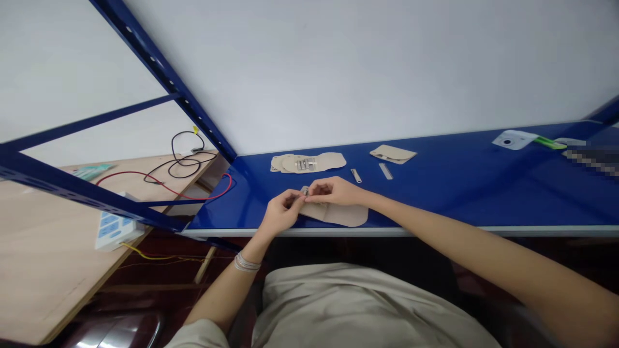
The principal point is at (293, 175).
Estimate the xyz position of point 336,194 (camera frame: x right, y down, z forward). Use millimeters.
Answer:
(83, 48, 297)

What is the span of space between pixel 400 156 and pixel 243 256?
49.8 cm

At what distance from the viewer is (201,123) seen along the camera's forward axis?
50.1 centimetres

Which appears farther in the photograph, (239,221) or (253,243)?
(239,221)

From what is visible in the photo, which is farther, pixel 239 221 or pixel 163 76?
pixel 239 221

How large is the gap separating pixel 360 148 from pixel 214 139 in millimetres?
515

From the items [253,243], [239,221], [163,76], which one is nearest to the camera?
[253,243]

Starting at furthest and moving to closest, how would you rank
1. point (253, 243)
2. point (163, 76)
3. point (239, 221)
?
point (239, 221) > point (163, 76) > point (253, 243)

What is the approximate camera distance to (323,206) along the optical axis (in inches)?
13.43

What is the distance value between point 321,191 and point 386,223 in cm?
15.1

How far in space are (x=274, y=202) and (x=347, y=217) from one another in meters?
0.153

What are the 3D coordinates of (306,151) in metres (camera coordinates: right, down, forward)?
(0.046, -0.119, 0.561)

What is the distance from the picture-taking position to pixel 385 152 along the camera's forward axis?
1.489 feet

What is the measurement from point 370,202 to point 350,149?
0.972ft

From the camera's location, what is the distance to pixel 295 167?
1.540ft

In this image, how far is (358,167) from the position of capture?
17.08 inches

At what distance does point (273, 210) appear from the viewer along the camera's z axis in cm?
29.2

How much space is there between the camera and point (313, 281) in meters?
0.321

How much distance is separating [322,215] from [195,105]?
0.544m

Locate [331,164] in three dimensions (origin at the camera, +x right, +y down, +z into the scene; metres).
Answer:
(0.112, -0.045, 0.461)

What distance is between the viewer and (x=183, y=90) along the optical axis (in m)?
0.418

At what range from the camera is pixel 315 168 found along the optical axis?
0.462 metres
